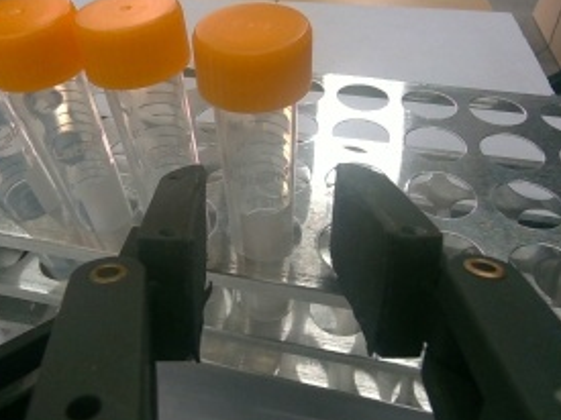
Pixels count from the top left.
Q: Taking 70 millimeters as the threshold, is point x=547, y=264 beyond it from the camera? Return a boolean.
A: true
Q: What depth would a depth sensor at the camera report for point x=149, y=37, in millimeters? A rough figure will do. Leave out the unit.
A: 76
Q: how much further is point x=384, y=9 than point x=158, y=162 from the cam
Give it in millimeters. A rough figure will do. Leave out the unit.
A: 303
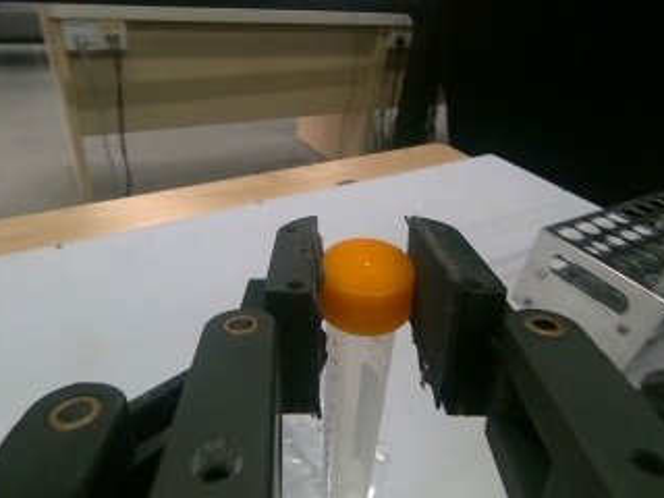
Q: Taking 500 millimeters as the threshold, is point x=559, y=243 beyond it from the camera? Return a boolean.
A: false
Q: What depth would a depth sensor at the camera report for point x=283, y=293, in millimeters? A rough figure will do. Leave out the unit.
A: 77
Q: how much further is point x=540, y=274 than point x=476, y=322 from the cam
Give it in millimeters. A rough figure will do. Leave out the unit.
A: 301
